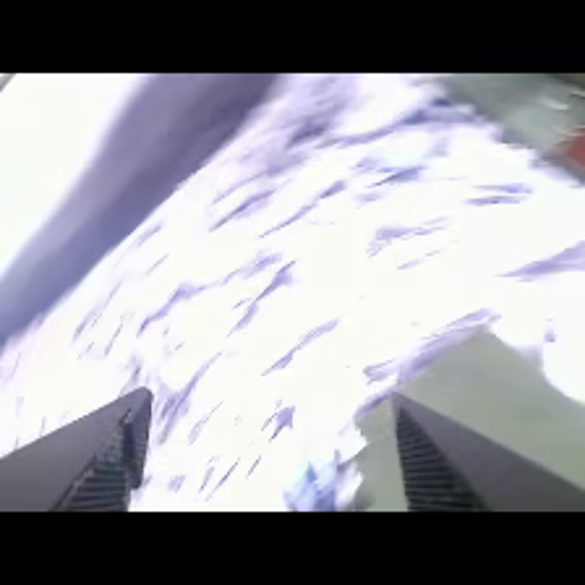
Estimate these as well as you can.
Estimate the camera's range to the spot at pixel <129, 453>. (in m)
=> Estimated at 0.155 m.
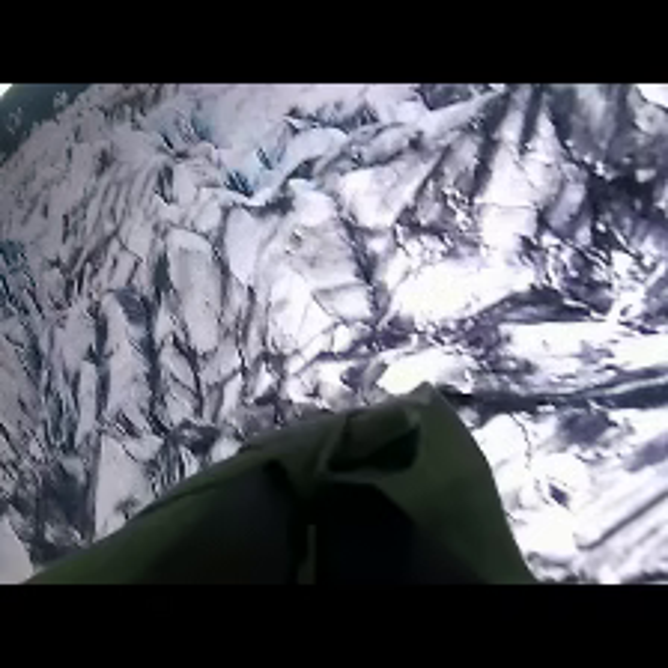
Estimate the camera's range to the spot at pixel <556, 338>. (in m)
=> Estimated at 0.234 m.
